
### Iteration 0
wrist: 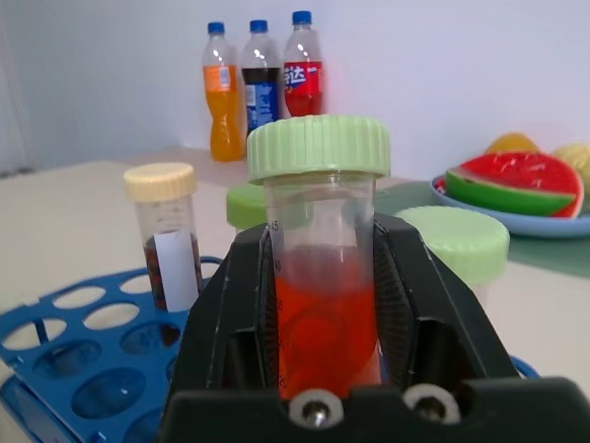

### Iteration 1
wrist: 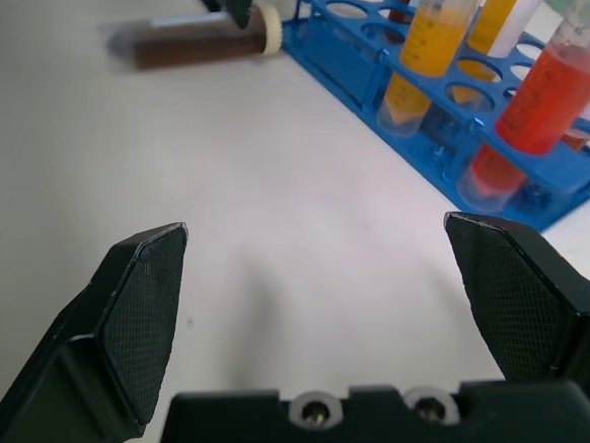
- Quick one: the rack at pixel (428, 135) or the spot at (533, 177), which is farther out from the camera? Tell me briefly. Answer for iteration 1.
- The rack at pixel (428, 135), I'd say.
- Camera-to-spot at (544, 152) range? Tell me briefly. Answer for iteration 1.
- 193 mm.
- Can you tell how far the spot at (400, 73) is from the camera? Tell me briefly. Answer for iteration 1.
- Around 229 mm.
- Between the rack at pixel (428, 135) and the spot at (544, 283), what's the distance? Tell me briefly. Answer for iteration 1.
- Straight line: 200 mm.
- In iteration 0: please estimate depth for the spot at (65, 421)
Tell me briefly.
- I'd say 142 mm.
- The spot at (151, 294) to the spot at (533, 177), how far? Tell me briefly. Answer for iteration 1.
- Somewhere around 180 mm.
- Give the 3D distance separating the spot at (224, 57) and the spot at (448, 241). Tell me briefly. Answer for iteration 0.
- I get 754 mm.
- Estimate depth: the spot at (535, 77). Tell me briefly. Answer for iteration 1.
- It's 178 mm away.
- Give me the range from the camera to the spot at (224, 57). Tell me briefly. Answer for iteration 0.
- Approximately 759 mm.
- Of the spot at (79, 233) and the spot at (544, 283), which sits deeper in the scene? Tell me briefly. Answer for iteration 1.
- The farther one is the spot at (79, 233).
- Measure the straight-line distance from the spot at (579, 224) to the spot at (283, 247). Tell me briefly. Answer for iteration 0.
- About 404 mm apart.
